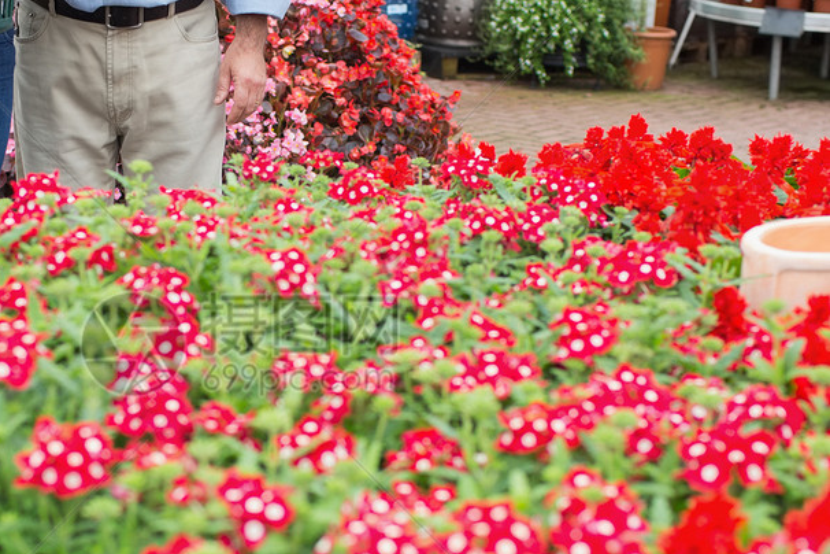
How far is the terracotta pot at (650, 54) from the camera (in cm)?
893.8
